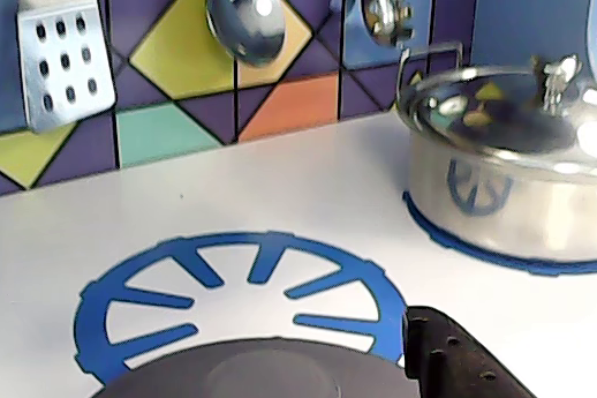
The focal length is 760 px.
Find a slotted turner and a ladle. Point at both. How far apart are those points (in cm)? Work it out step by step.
Slotted turner: at (63, 51), depth ≈ 27.0 cm
Ladle: at (246, 15), depth ≈ 29.8 cm
Gap in the image plane ≈ 6.6 cm
Depth gap = 29.8 − 27.0 = 2.8 cm
Total distance = √(gap in the image plane² + depth gap²) = √(6.6² + 2.8²) = 7.2 cm
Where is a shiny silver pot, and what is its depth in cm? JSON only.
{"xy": [534, 177], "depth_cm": 24.6}
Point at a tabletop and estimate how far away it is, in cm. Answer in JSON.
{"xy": [320, 194], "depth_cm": 30.9}
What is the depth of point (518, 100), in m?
0.288
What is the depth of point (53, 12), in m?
0.265
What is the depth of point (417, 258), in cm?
26.3
